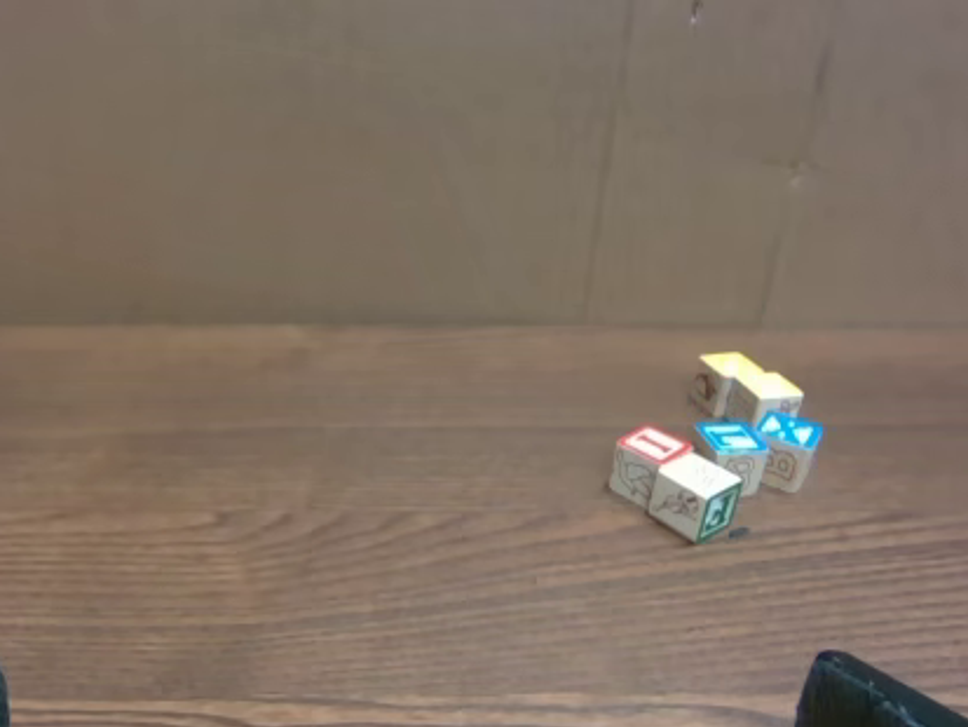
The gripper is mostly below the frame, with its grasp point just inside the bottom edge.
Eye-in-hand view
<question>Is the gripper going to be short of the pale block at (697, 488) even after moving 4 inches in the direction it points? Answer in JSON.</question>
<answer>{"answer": true}</answer>
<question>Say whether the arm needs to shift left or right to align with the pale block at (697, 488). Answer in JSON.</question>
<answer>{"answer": "right"}</answer>
